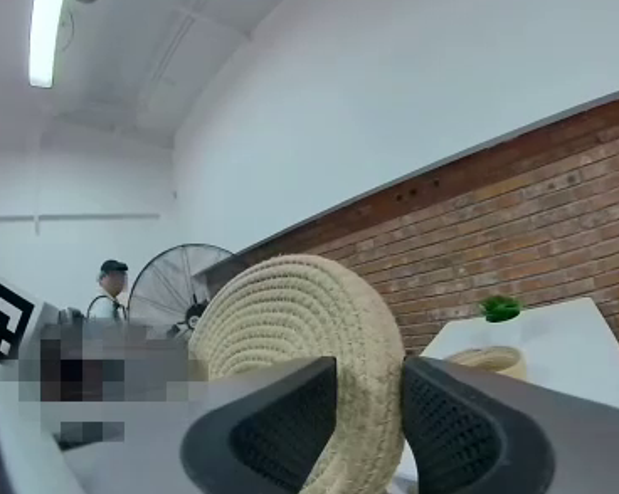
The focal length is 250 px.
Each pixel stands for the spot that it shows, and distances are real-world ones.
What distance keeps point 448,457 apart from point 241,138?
2069 millimetres

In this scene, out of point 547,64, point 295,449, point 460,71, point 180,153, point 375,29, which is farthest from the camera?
point 180,153

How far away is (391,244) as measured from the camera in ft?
3.956

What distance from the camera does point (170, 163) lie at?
2.957 m

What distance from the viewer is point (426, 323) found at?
1102mm

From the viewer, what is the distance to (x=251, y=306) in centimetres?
16.8

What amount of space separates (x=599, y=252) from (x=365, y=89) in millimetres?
1236

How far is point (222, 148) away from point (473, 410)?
230.5cm

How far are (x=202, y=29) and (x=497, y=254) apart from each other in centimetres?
254.9

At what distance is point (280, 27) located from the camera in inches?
59.05

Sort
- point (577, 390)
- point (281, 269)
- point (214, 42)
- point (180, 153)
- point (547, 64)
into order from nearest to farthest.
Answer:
1. point (281, 269)
2. point (577, 390)
3. point (547, 64)
4. point (214, 42)
5. point (180, 153)

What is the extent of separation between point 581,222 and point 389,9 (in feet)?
4.335

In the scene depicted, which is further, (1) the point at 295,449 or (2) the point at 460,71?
(2) the point at 460,71

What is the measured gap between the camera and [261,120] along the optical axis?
166.1 centimetres

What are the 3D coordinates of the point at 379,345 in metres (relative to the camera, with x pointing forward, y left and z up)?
(0.106, -0.030, -0.044)

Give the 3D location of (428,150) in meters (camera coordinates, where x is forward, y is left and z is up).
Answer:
(0.905, -0.464, 0.393)

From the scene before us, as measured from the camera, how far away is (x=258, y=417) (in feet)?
0.231

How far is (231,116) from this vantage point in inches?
76.65

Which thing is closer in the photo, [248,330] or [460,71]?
[248,330]

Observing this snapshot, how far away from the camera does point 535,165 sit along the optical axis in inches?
27.96

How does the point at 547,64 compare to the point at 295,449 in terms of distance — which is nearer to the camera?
the point at 295,449

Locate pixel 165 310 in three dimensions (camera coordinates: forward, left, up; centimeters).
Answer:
(127.4, 75.0, -32.2)

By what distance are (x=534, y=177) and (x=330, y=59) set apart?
119.0 cm
